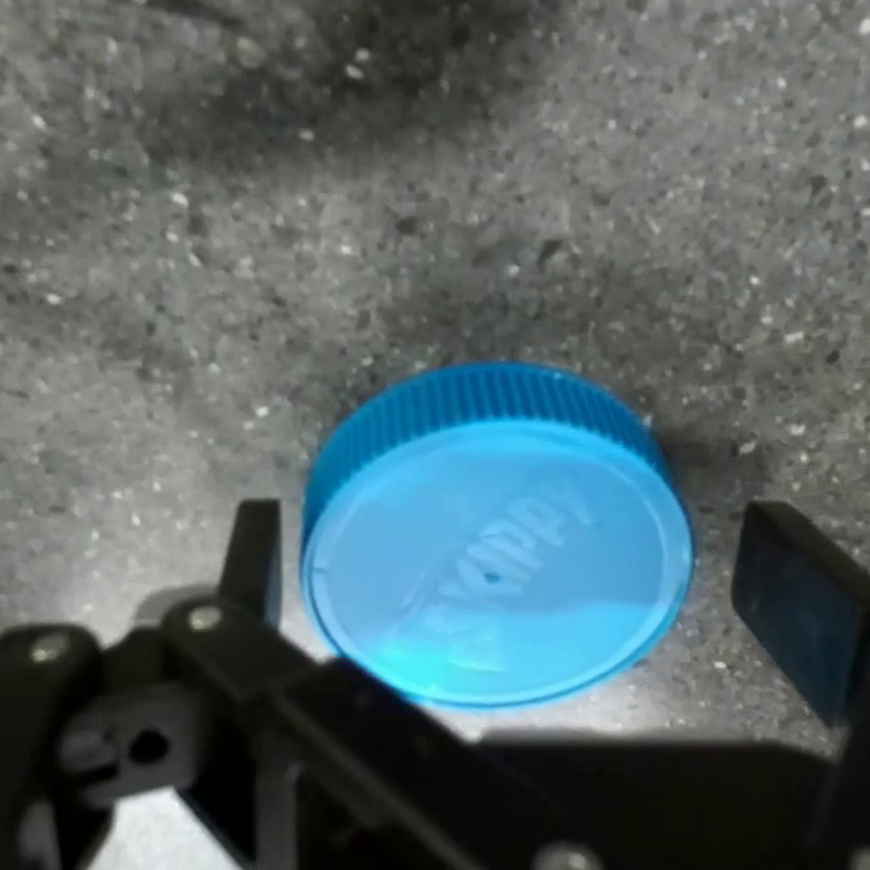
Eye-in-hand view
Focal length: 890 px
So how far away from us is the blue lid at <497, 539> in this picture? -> 14.9 centimeters.
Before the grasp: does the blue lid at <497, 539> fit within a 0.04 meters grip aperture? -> No.
